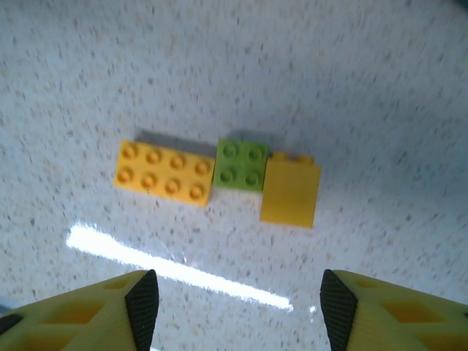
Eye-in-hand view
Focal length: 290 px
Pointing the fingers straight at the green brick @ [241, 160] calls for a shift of 0.2 centimeters right and 0.2 centimeters up.
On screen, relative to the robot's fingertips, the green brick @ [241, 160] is higher.
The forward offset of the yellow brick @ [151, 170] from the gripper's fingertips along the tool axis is 10.0 centimeters.
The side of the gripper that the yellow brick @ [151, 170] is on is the left.
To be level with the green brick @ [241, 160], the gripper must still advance 9.9 centimeters.
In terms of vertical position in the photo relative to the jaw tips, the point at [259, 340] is further down.
